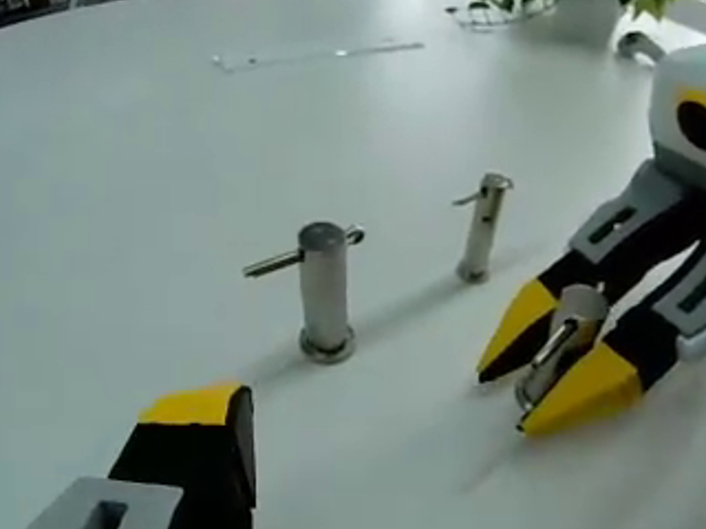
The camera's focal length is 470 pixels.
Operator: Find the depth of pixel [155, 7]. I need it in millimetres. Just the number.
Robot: 725
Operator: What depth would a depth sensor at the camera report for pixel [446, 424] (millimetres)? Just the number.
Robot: 188
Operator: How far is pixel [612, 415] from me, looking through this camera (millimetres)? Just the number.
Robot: 184
